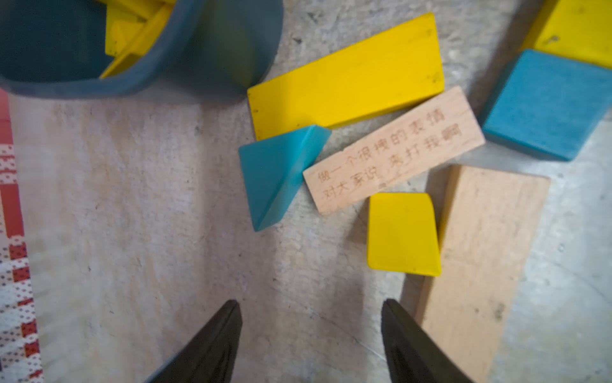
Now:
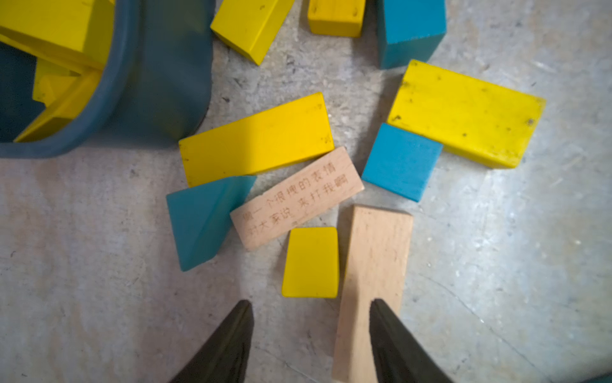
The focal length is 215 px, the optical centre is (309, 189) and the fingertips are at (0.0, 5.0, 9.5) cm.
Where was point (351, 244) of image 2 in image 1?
[452, 213]
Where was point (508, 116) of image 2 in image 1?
out of view
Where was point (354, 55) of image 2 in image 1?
out of view
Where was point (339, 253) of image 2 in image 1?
[437, 223]
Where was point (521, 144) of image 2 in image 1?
out of view
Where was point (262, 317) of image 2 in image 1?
[330, 288]
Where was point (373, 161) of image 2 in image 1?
[504, 104]
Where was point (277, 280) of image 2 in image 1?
[349, 250]
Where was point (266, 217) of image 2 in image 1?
[347, 177]
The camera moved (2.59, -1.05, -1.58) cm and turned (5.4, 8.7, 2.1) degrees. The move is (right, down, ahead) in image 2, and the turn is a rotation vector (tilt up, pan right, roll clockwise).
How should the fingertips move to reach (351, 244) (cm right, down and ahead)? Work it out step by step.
In image 1: (452, 213)
Lens distortion: small
Without the rotation = (452, 213) rotated by (-5.4, -8.7, -2.1) degrees = (411, 227)
Disparity in x = 411 − 351 = 60 px
Pixels from centre = 411 − 309 = 102 px
Depth = (focal length × move right − pixels from centre × move ahead) ÷ disparity = (215 × 2.59 − 102 × (-1.58)) ÷ 60 = (556.85 − (-161.16)) ÷ 60 = 718.01 ÷ 60 = 12.0 cm
Right of the camera ≈ 2.4 cm
Down from the camera ≈ 2.9 cm
Offset = (right, down, depth) − fingertips = (2.4, 2.9, 12.0) − (0.0, 5.0, 9.5) = (2.4, -2.1, 2.5) cm
Between the fingers? no
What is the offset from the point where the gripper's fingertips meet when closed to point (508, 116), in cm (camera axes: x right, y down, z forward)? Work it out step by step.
In image 1: out of view, so can't triangulate
Depth by eye ≈ 9.6 cm
Right of the camera ≈ 8.9 cm
Down from the camera ≈ -3.0 cm
Offset = (right, down, depth) − fingertips = (8.9, -3.0, 9.6) − (0.0, 5.0, 9.5) = (8.9, -8.0, 0.1) cm
Between the fingers? no
